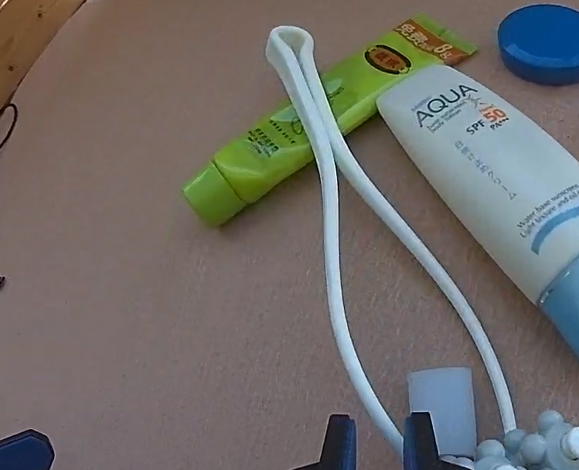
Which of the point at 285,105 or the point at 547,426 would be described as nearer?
the point at 547,426

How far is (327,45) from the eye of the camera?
0.863 ft

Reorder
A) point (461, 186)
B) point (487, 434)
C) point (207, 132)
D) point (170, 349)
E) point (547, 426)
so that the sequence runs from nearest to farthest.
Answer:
1. point (547, 426)
2. point (487, 434)
3. point (461, 186)
4. point (170, 349)
5. point (207, 132)

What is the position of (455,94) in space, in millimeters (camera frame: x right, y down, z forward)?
(63, -57, 175)

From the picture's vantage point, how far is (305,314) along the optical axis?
18.9 cm

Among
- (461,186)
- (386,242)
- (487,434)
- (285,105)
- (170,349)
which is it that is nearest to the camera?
(487,434)

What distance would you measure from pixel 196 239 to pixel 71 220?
0.410 ft

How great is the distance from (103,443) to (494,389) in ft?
0.607

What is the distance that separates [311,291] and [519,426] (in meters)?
0.096

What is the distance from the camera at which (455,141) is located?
0.536ft

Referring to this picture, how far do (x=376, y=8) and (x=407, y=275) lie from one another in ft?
0.578

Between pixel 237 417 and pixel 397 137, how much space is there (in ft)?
0.430

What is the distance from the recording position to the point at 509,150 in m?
0.150

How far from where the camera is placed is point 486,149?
0.155 m

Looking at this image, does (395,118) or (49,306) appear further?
(49,306)

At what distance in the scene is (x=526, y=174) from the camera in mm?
142

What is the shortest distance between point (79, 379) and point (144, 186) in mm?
116

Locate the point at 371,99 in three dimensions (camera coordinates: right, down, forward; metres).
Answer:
(0.035, -0.063, 0.211)

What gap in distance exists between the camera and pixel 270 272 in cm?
20.6

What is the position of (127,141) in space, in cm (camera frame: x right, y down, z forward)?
(-11.3, -6.6, 31.3)

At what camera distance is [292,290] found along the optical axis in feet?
0.646

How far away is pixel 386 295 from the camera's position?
17.6cm

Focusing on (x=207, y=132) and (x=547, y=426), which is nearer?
(x=547, y=426)
